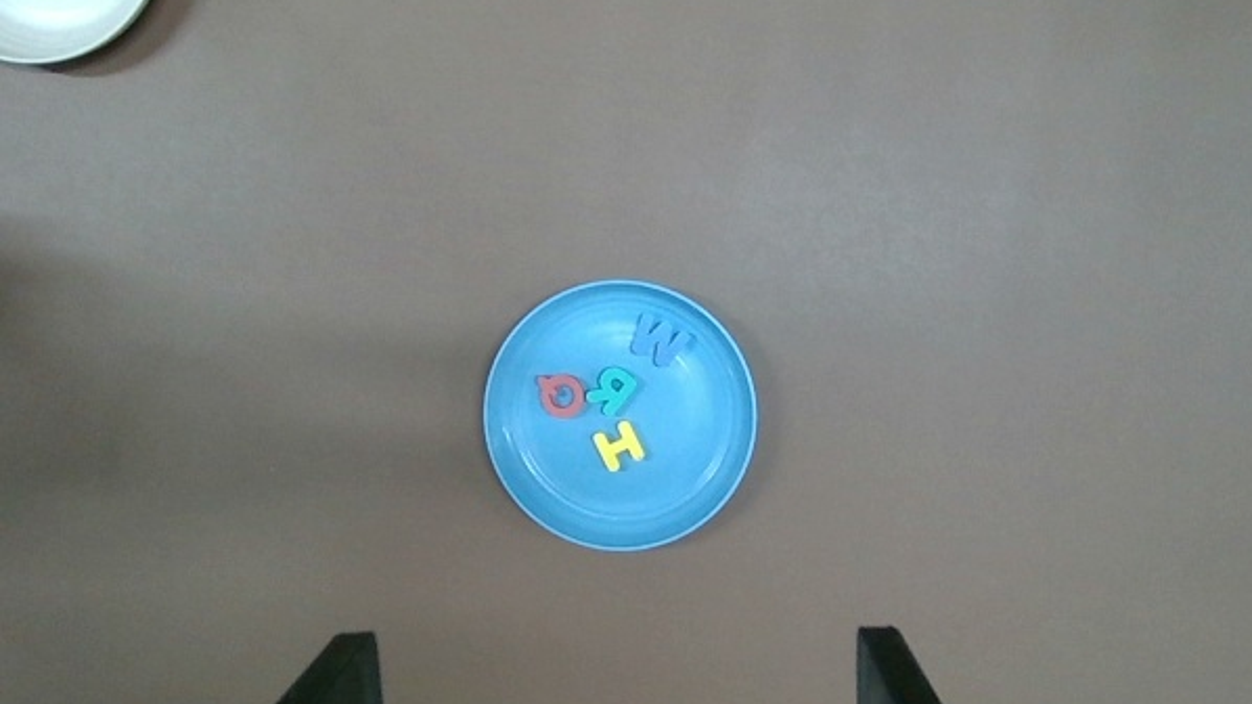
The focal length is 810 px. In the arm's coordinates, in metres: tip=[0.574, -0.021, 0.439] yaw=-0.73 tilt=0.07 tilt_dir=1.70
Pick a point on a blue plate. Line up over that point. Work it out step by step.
Blue plate: at (620, 405)
Going straight down, the gripper lands at: (684, 382)
Error right in the picture ~ -0.048 m
Error up in the picture ~ -0.017 m
Picture right, in the arm's axes = (cos(yaw), sin(yaw)) = (cos(-0.73), sin(-0.73)) = (0.745, -0.667)
Picture up, in the arm's axes = (-sin(yaw), cos(yaw)) = (0.667, 0.745)
Move = error right * picture right + error up * picture up = -0.048 * (0.745, -0.667) + (-0.017) * (0.667, 0.745) = (-0.047, 0.019) m
Target = tip + move = (0.574, -0.021) + (-0.047, 0.019) = (0.527, -0.002) m
Length of the move = sqrt((-0.047)**2 + 0.019**2) = 0.051 m
Already lined up (within 0.02 m)? 0.051 >= 0.02, so no
